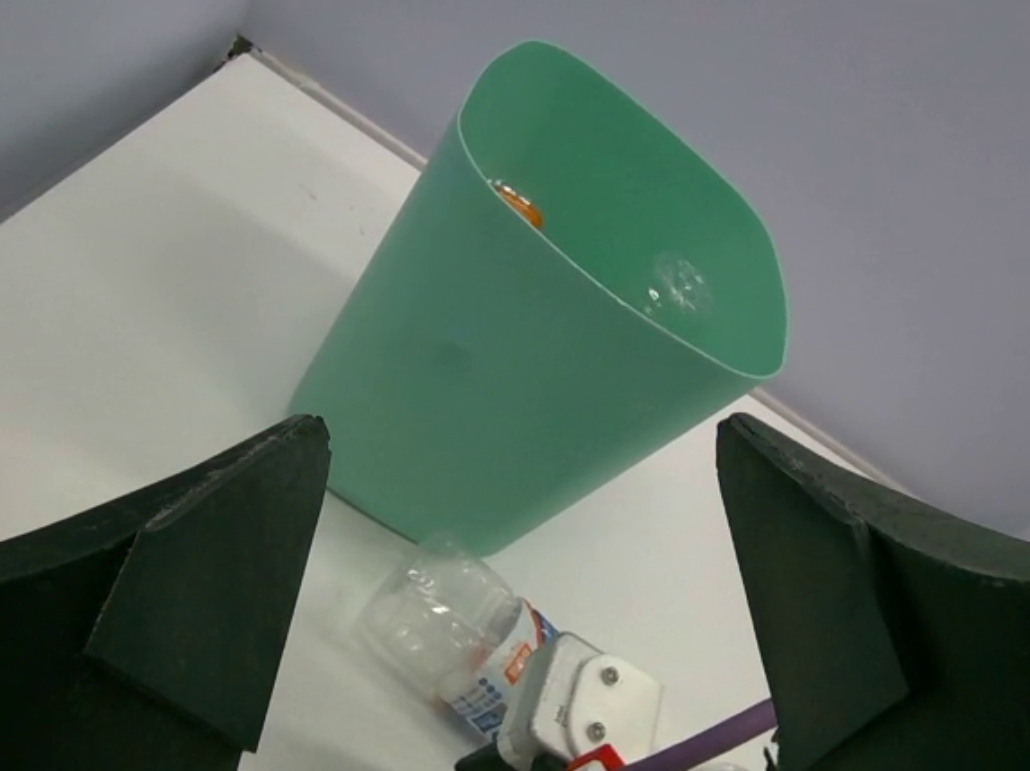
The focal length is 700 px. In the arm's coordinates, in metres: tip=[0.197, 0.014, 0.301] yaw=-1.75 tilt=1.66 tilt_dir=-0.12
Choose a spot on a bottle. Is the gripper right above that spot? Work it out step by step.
Bottle: at (447, 626)
Going straight down, the gripper lands at: (178, 762)
Gap right in the image ~ 0.109 m
Gap up in the image ~ 0.075 m
Image right, in the arm's axes = (cos(yaw), sin(yaw)) = (cos(-1.75), sin(-1.75)) = (-0.178, -0.984)
Image up, in the arm's axes = (-sin(yaw), cos(yaw)) = (0.984, -0.178)
Move = gap right * image right + gap up * image up = 0.109 * (-0.178, -0.984) + 0.075 * (0.984, -0.178) = (0.054, -0.121) m
Target = tip + move = (0.197, 0.014) + (0.054, -0.121) = (0.251, -0.107) m
Distance to move = sqrt(0.054**2 + (-0.121)**2) = 0.133 m
Lined up (within 0.02 m)? 0.133 >= 0.02, so no
